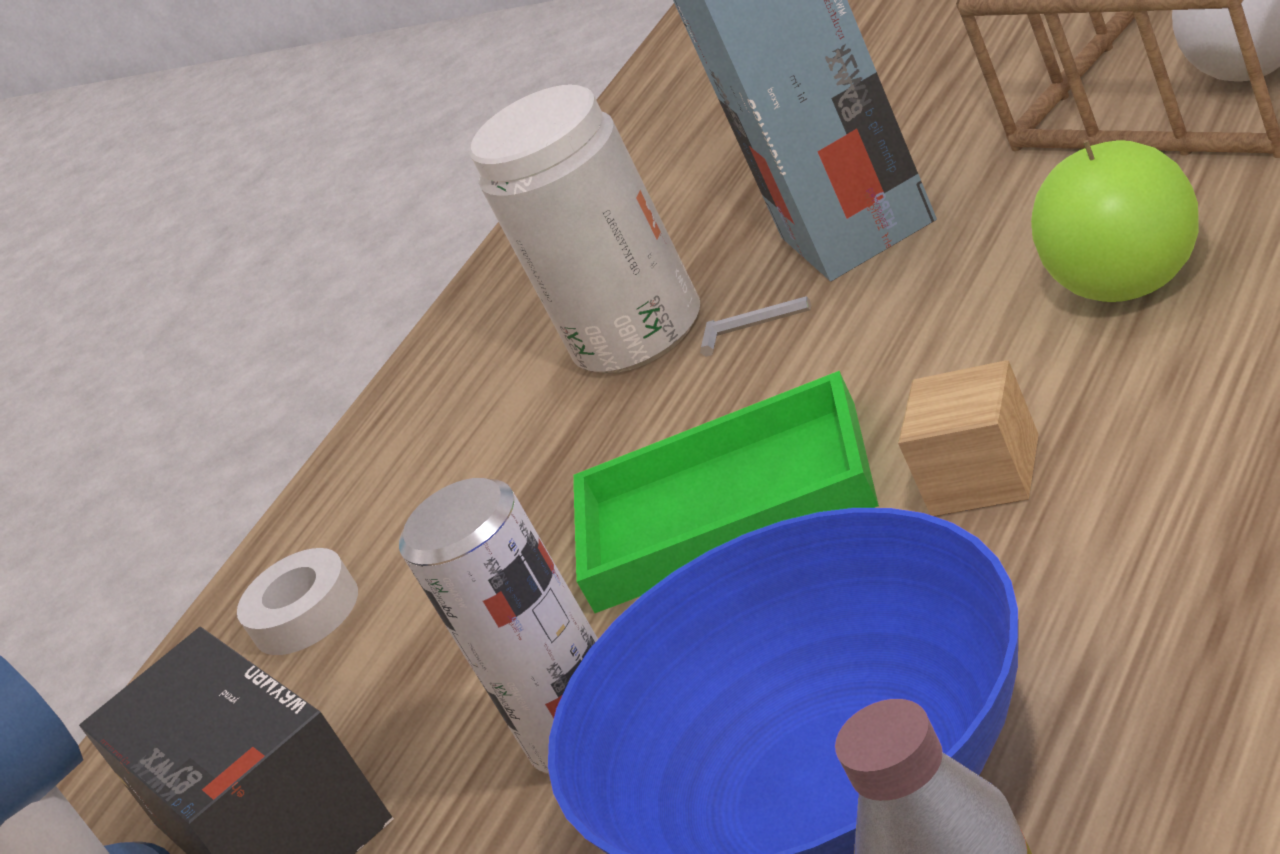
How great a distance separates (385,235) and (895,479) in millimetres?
2695

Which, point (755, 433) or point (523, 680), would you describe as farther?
point (755, 433)

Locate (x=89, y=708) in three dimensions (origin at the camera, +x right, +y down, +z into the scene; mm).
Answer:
(-717, 367, 2835)

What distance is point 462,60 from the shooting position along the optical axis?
414.3cm

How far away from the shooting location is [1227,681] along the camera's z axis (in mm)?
833

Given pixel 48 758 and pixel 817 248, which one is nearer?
pixel 48 758

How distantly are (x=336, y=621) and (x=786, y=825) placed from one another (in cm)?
34.3

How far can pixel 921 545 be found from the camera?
889 mm

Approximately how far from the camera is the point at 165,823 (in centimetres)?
100.4

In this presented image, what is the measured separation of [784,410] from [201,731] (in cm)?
32.5

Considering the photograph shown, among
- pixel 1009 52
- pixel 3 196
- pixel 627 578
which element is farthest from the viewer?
pixel 3 196

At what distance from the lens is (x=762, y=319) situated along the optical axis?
1.188 meters

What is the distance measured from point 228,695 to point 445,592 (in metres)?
0.149

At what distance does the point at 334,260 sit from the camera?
3.648m

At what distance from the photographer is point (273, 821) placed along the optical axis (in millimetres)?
943

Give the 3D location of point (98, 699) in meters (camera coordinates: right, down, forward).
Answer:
(-0.708, 0.356, 2.843)

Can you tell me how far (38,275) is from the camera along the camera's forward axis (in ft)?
13.702
